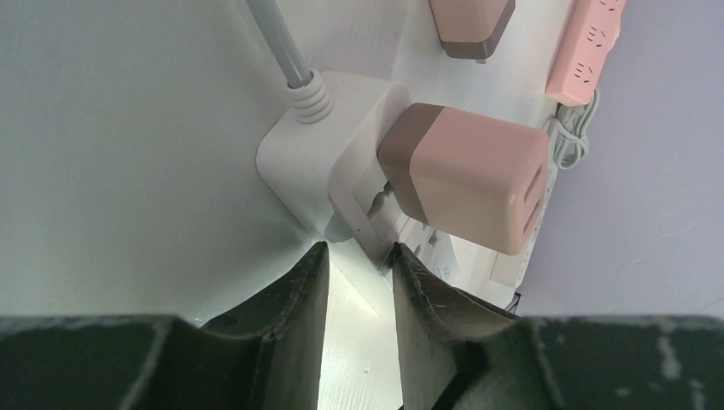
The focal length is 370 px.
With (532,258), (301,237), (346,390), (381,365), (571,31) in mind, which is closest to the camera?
(301,237)

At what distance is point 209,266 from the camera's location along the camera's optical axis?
11.6 cm

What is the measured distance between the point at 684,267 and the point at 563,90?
0.413 metres

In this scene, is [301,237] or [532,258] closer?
[301,237]

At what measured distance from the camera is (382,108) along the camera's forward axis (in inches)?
4.51

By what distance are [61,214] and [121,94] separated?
0.098 feet

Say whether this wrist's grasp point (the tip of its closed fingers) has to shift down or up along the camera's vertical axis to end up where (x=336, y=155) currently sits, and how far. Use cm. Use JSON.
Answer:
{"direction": "up", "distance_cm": 3.2}

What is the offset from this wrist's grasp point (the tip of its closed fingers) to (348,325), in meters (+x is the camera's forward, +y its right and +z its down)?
(0.051, -0.007, 0.048)

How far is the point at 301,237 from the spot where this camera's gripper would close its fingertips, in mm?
24

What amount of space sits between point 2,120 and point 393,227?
111mm

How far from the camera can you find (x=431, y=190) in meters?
0.117

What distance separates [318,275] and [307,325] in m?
0.021

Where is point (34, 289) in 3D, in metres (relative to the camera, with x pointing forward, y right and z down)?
(0.080, -0.072, 0.018)

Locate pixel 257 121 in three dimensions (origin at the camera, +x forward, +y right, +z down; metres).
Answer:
(0.115, -0.033, -0.027)

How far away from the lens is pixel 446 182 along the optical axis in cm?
11.0

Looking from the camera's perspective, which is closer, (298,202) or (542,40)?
(298,202)

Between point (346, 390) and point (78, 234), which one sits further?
point (346, 390)

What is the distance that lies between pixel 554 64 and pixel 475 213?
1.274 feet

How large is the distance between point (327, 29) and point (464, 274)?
0.938 ft

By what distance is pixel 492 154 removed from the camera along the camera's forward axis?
10.6 cm

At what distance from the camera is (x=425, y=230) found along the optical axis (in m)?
0.169

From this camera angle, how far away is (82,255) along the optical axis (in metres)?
0.085

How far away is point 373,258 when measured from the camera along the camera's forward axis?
137mm

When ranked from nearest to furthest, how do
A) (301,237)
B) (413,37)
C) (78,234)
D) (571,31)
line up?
1. (78,234)
2. (301,237)
3. (413,37)
4. (571,31)

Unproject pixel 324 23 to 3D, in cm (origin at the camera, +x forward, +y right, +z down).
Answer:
(12.5, -1.4, -6.3)

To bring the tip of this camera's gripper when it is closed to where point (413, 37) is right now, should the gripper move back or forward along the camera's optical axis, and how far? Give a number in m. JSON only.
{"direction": "forward", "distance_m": 0.023}

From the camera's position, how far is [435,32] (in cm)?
18.7
